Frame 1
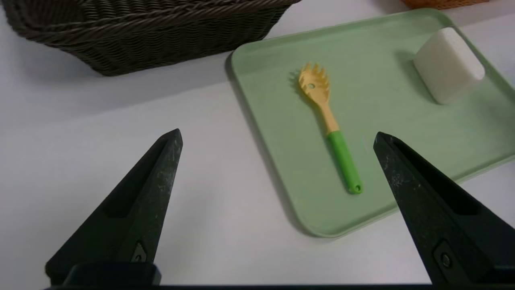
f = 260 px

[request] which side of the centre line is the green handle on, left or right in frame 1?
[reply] right
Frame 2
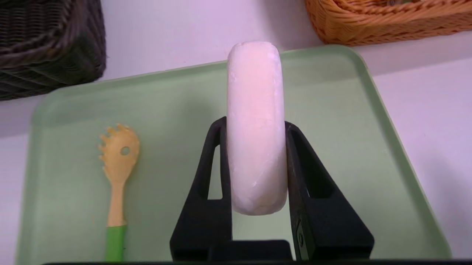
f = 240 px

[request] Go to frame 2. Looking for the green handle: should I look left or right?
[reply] left
